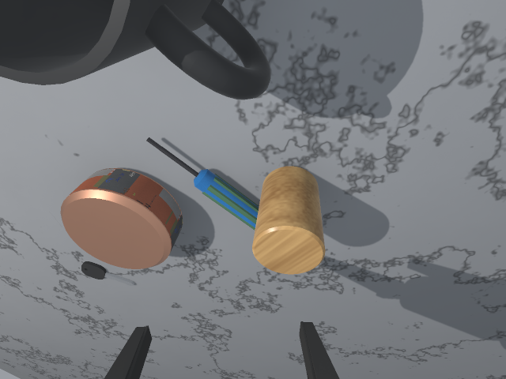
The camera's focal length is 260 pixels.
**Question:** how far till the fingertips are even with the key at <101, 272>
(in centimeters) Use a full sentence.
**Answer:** The axial distance from the jaws to the key at <101, 272> is 14.3 centimeters.

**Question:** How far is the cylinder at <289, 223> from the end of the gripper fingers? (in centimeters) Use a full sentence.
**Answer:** The gap from the gripper tips to the cylinder at <289, 223> is around 5.9 centimeters.

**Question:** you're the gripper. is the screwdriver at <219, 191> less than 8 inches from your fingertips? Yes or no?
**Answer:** yes

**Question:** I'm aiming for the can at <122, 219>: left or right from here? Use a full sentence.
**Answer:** To bring the tool in line with the can at <122, 219>, nudge it left.

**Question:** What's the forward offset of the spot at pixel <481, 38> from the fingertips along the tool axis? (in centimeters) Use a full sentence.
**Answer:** The forward offset of the spot at pixel <481, 38> from the gripper's fingertips along the approach axis is 6.1 centimeters.

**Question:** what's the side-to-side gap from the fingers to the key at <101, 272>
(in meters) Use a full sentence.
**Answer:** Measured sideways from the fingers, the position of the key at <101, 272> is 0.150 meters left.

